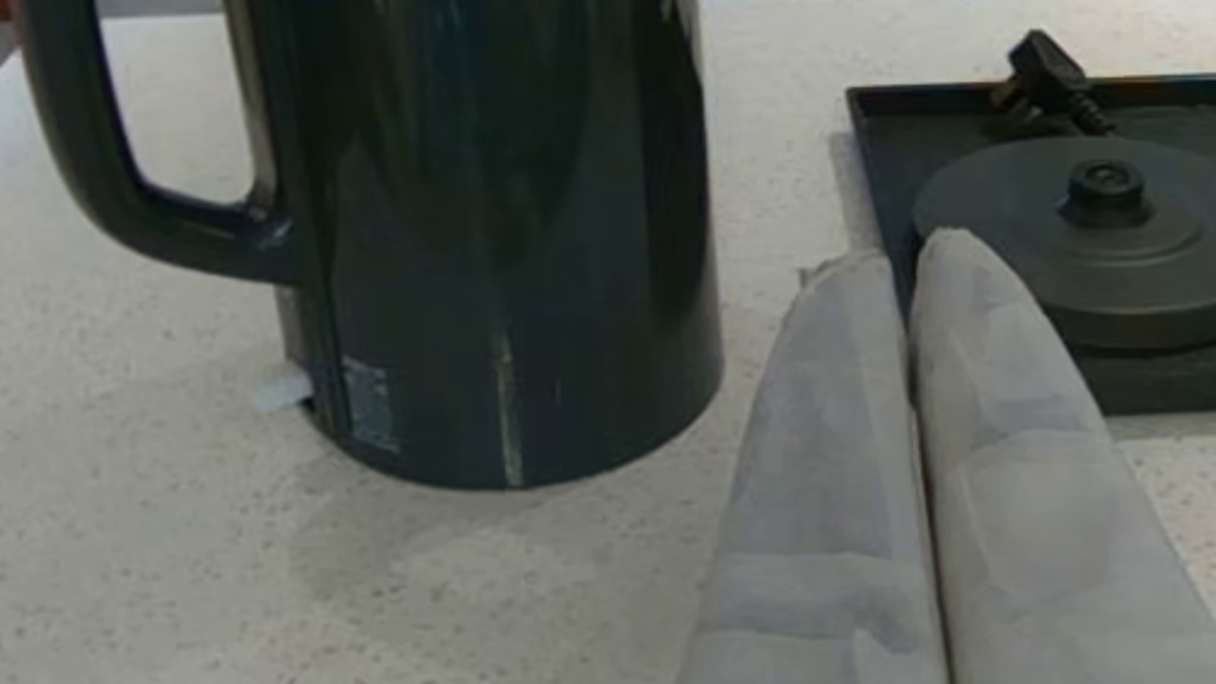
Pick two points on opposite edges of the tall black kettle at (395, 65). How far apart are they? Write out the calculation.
Actual size ≈ 17.9 cm
Endpoints: (29, 80), (698, 53)
Size in pixels = √((698 - 29)² + (80 - 53)²) = 670 px
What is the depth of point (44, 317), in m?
0.57
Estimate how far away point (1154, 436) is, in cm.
50.7
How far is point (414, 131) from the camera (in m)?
0.42
